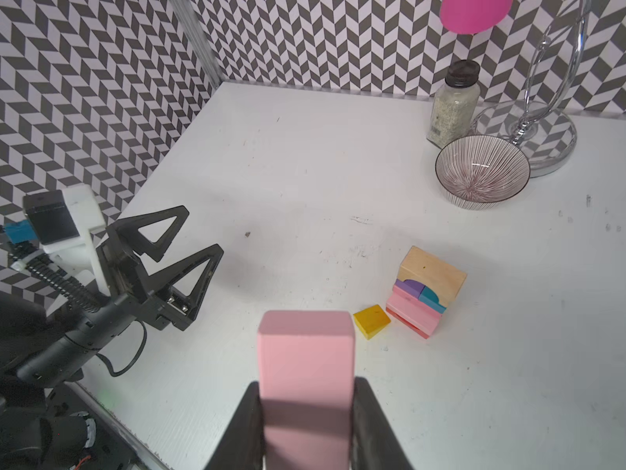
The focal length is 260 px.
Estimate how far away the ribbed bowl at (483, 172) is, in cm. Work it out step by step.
Actual span ≈ 10.2 cm
Edges: (467, 136), (498, 203)
Span in the image = √((498 − 467)² + (203 − 136)²) = 74 px
Depth = focal length × actual span ÷ span in the image = 260 × 10.2 ÷ 74 = 35.8 cm
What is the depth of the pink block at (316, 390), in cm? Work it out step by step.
Actual span ≈ 2.8 cm
Edges: (260, 390), (352, 390)
Span in the image = 352 − 260 = 92 px
Depth = focal length × actual span ÷ span in the image = 260 × 2.8 ÷ 92 = 7.9 cm
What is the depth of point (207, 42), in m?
0.654
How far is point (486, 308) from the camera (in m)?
0.334
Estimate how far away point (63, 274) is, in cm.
22.3
